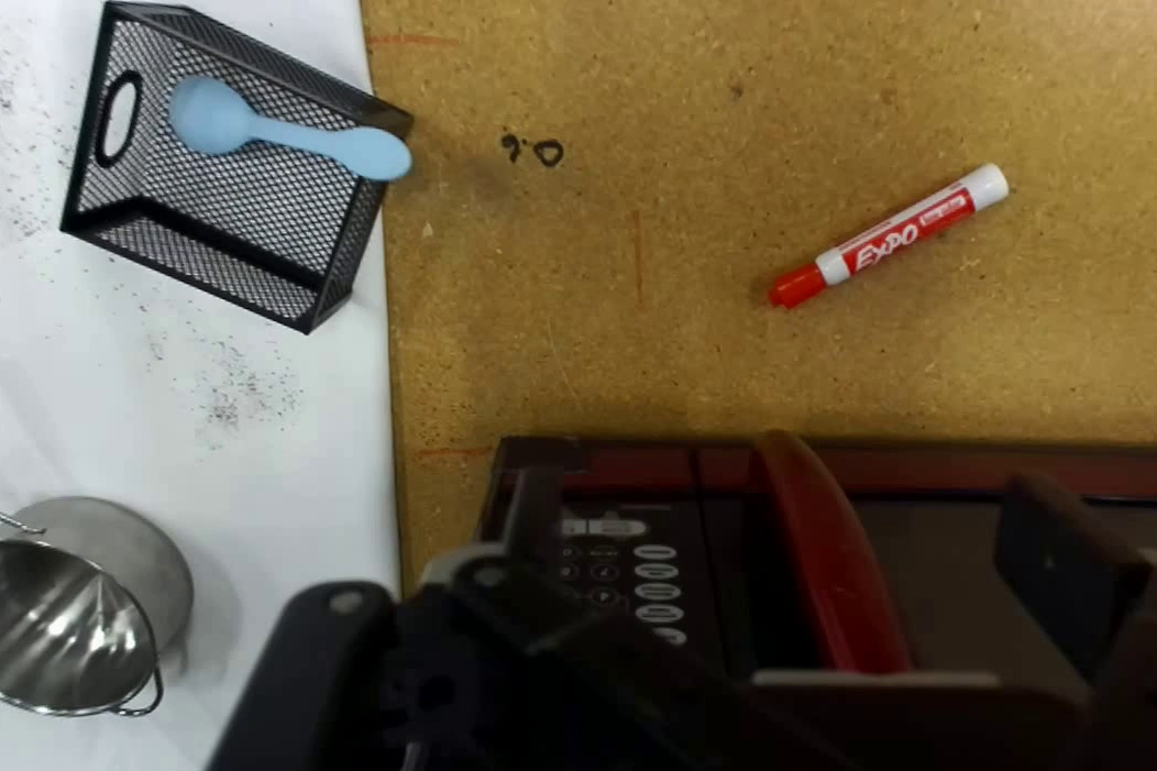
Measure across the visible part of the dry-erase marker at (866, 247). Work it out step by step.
Real span ~ 12.2 cm
Edges: (769, 298), (1004, 177)
Apparent span = sqrt((1004 - 769)**2 + (298 - 177)**2) = 264 px
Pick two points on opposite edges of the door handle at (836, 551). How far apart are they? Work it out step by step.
Real span ~ 2.7 cm
Edges: (794, 567), (869, 540)
Apparent span = sqrt((869 - 794)**2 + (567 - 540)**2) = 80 px
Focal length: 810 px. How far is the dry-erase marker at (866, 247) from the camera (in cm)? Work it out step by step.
Depth = focal length * real span / apparent span = 810 * 12.2 / 264 = 37.4 cm
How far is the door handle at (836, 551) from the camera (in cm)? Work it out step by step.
Depth = focal length * real span / apparent span = 810 * 2.7 / 80 = 27.3 cm
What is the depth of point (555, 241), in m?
0.406
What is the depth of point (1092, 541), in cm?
13.0
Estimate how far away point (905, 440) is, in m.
0.451
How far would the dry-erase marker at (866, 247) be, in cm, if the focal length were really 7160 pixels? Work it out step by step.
Depth = focal length * real span / apparent span = 7160 * 12.2 / 264 = 330.9 cm
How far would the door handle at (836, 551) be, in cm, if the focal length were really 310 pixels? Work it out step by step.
Depth = focal length * real span / apparent span = 310 * 2.7 / 80 = 10.5 cm
